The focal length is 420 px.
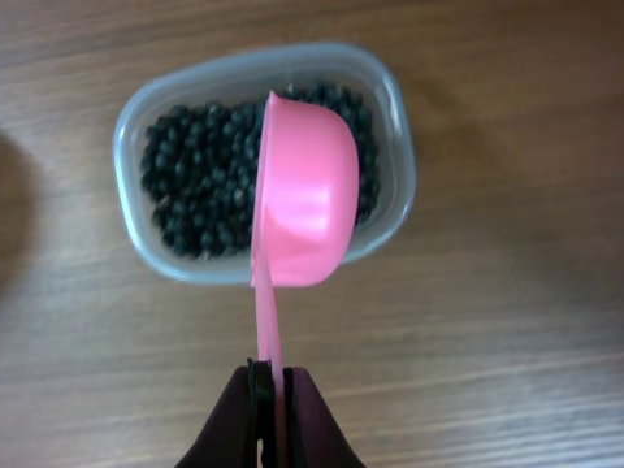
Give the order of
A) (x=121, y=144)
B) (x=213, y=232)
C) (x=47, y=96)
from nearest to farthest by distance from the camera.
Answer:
(x=121, y=144)
(x=213, y=232)
(x=47, y=96)

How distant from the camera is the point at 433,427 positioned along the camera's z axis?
0.309m

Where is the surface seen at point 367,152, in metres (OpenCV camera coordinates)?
(0.033, -0.049, 0.257)

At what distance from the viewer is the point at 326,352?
0.999 feet

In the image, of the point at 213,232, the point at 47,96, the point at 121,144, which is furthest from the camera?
the point at 47,96

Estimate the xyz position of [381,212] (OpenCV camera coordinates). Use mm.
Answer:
(39, -12, 246)

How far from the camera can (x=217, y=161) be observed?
0.833ft

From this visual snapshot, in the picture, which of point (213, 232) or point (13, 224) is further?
point (13, 224)

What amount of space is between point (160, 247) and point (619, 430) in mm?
336

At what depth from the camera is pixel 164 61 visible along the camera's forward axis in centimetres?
29.3

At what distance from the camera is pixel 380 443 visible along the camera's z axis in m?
0.308

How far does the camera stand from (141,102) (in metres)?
0.223

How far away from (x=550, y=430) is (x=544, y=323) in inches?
3.04

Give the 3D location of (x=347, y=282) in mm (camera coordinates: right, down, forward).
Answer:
(25, 35, 303)

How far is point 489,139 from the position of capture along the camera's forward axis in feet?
0.993

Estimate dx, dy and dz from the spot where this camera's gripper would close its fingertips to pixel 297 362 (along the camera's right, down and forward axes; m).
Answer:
(-0.002, 0.058, 0.210)

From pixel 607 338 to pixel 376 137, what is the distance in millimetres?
219

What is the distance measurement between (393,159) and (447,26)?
0.436ft

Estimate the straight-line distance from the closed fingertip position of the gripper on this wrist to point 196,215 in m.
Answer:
0.168

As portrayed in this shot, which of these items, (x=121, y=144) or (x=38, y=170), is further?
(x=38, y=170)

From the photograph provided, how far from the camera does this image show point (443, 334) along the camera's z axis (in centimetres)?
30.7

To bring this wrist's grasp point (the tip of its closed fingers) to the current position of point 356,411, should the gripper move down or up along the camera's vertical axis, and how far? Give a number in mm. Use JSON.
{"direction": "down", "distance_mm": 93}

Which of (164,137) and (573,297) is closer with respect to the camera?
(164,137)

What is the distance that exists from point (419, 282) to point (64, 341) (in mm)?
264

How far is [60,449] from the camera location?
30.1 centimetres

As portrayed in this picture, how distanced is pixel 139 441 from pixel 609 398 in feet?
1.106

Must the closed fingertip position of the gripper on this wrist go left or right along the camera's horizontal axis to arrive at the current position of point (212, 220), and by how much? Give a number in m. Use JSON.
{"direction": "left", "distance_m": 0.051}
